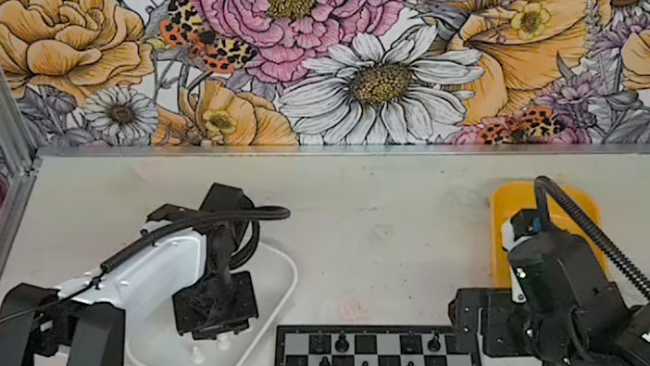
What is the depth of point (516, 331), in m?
0.679
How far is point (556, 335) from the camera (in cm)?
61.3
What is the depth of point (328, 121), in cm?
125.0
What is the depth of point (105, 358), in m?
0.514
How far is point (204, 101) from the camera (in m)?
1.217
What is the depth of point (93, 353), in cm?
51.6
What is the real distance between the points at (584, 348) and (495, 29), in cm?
67.0
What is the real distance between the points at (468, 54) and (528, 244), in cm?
59.1
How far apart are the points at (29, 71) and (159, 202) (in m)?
0.301
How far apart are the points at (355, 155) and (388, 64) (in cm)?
19.4
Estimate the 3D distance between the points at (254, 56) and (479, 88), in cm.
38.3
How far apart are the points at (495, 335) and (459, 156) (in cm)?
63.7
